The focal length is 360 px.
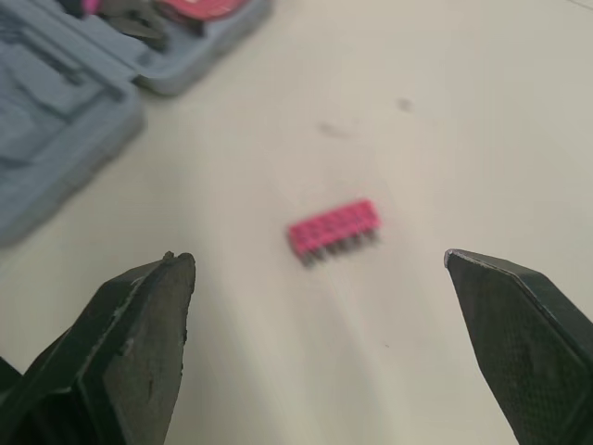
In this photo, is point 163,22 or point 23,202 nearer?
point 23,202

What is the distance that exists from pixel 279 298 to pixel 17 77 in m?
0.203

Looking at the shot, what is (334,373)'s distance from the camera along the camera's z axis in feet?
0.536

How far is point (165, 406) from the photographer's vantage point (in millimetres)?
72

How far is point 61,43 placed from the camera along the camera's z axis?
219 mm

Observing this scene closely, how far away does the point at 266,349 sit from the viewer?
0.169 metres

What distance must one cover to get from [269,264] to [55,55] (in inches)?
7.27

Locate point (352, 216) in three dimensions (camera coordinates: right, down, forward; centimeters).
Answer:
(2.8, -0.4, 18.3)

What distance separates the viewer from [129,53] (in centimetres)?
22.2

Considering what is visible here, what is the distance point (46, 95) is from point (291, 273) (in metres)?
0.176

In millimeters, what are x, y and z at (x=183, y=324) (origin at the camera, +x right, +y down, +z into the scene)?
(-28, 25, 90)

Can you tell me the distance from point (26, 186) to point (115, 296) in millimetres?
177

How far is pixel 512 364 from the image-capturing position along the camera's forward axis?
7.0 centimetres

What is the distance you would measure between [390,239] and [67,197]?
175 mm

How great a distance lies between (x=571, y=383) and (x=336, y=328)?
12.0 cm

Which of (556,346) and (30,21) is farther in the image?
(30,21)

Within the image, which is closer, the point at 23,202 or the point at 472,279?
the point at 472,279

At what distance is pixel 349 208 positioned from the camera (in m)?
0.188

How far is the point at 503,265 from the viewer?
3.02 inches

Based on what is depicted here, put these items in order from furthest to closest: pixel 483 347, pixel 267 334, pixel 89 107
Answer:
pixel 89 107, pixel 267 334, pixel 483 347

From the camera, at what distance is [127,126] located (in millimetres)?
202

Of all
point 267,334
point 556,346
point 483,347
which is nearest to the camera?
point 556,346

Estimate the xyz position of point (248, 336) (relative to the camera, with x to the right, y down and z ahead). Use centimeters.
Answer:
(-2.2, 5.3, 17.2)
